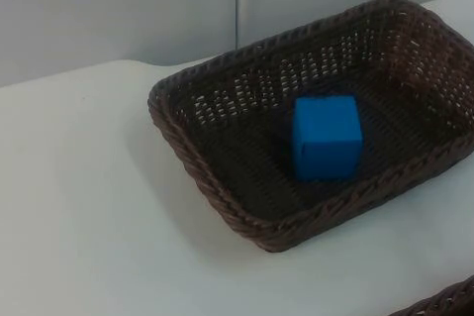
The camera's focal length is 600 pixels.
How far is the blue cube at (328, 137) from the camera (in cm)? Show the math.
Actual size ≈ 6.9 cm
Endpoints: (328, 97), (328, 179)
Size in the image = 179 - 97 = 82 px
Distance = focal length × actual size / size in the image = 600 × 6.9 / 82 = 50.5 cm
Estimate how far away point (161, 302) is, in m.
0.480
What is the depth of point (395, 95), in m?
0.600
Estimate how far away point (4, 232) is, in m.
0.515
